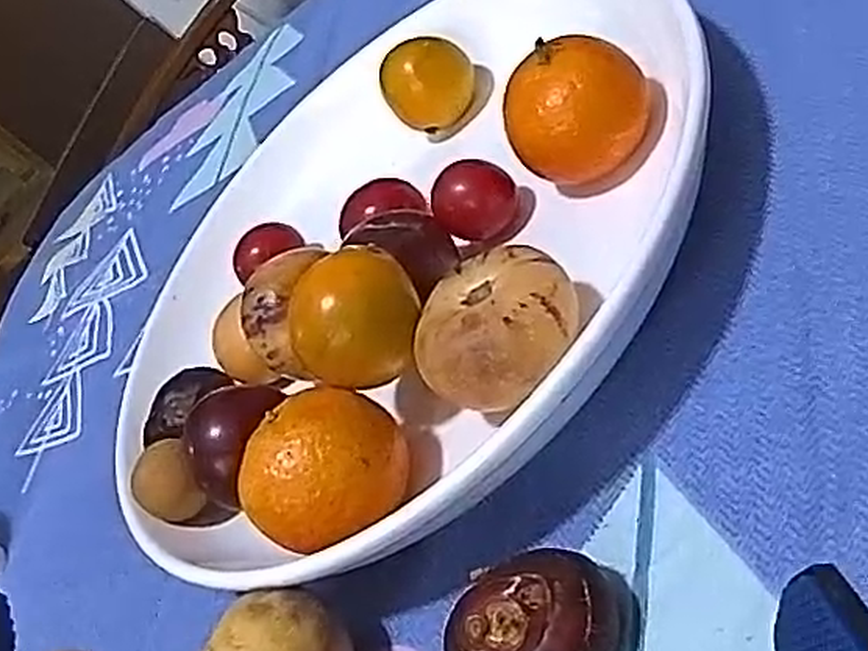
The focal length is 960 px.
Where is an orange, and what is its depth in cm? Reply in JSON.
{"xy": [327, 459], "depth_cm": 24.5}
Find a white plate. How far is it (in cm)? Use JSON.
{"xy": [334, 142], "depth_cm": 42.1}
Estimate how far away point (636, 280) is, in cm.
21.6
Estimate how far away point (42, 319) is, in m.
0.670
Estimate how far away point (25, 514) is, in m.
0.493
